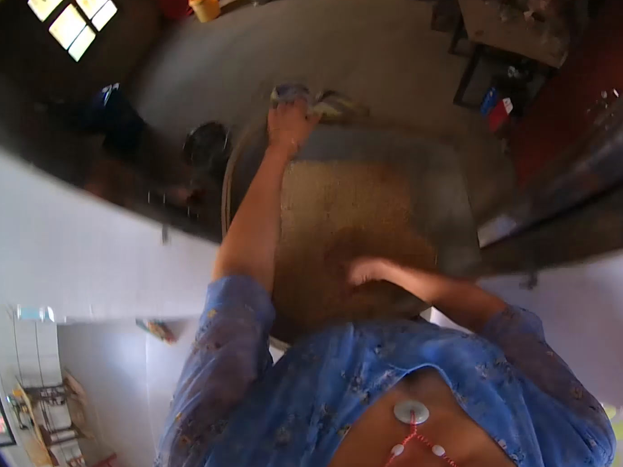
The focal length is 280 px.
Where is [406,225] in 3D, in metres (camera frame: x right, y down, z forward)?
(0.205, -0.016, 0.580)

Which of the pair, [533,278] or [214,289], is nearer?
[214,289]

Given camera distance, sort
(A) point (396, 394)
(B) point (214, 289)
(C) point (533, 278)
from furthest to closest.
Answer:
(C) point (533, 278)
(B) point (214, 289)
(A) point (396, 394)

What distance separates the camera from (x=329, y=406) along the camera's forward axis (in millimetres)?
183

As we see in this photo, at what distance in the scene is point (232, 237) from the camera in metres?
0.363

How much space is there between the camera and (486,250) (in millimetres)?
512

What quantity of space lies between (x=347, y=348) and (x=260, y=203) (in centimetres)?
22.9

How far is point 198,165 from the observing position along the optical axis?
1.534 meters

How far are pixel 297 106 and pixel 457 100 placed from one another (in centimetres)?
159.2

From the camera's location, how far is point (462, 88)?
1.488m

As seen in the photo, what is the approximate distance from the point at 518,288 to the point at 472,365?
374 millimetres

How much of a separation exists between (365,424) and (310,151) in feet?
2.046

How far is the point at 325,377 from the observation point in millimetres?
213

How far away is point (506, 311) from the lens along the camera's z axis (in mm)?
288

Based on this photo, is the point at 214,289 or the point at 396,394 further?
the point at 214,289

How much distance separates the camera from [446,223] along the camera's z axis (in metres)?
0.553

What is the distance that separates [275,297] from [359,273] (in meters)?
0.191

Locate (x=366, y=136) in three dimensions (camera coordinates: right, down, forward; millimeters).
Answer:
(136, -249, 671)

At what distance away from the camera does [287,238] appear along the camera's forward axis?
2.113ft

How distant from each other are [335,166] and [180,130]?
138.6cm

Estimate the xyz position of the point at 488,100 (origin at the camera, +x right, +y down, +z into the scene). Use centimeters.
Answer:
(112.8, -88.8, 140.7)

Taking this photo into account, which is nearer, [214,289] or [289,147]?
[214,289]

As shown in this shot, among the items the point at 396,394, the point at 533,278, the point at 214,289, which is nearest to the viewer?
the point at 396,394
